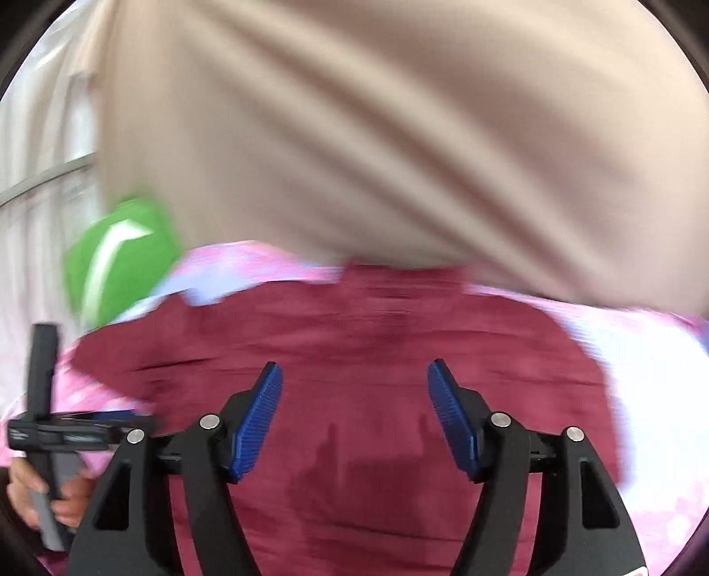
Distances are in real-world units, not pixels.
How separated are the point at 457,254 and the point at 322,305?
0.646 feet

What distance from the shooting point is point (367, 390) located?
0.28 m

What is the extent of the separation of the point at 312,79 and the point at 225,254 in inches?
14.33

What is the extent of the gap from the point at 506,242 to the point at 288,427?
32.4 centimetres

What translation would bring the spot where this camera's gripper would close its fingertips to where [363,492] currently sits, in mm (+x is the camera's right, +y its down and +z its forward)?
(6, 136, 73)

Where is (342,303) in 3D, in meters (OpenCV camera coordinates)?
(-0.019, 0.006, 0.384)

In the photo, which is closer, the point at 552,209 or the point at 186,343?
the point at 552,209

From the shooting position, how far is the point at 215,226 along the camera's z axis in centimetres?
49.3

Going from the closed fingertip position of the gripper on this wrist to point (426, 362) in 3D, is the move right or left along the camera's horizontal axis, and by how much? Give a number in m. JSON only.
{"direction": "right", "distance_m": 0.074}

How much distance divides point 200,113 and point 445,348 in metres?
0.49

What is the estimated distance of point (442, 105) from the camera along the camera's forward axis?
0.21 metres

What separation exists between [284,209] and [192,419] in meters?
0.32

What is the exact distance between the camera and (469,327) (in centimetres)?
29.0

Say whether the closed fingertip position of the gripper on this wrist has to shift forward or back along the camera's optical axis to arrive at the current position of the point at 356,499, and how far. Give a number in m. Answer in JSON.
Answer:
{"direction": "forward", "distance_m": 0.068}

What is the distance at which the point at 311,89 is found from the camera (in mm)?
242

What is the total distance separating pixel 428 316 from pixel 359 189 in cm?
17.4

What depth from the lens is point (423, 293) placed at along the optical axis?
344 mm

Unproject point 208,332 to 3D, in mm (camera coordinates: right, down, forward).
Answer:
(-232, 52, 386)

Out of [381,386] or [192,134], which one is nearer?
[381,386]

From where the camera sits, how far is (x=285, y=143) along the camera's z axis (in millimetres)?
305

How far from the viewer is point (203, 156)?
0.38 metres

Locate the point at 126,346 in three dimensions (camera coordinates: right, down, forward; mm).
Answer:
(-454, 94, 400)

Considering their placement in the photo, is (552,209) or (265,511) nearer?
(265,511)

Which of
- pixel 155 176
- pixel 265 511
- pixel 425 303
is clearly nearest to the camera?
pixel 265 511

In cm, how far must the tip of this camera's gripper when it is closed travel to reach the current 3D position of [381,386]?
15.9

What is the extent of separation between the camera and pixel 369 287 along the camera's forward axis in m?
0.39

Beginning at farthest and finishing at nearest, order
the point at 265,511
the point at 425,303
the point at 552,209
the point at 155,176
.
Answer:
the point at 155,176
the point at 425,303
the point at 552,209
the point at 265,511
